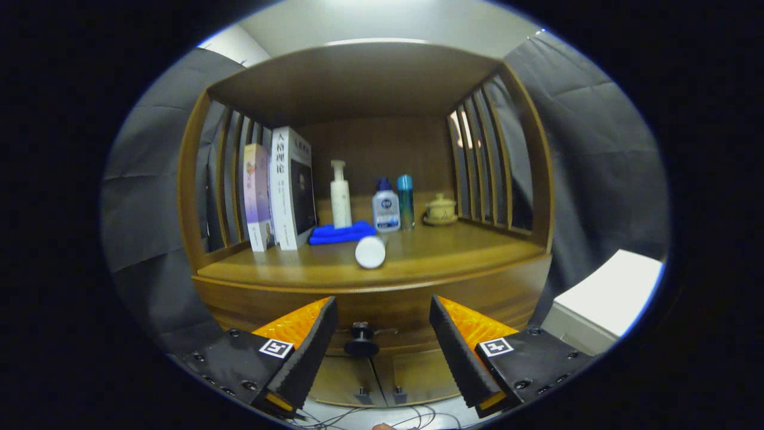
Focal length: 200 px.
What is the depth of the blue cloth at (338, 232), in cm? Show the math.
Real size ~ 12.8 cm
Edges: (311, 236), (373, 228)
Size in pixels = sqrt((373 - 311)**2 + (236 - 228)**2) = 63 px
Depth = focal length * real size / size in pixels = 200 * 12.8 / 63 = 40.6 cm
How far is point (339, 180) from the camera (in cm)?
43.2
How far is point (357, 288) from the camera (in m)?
0.198
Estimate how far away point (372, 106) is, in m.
0.420
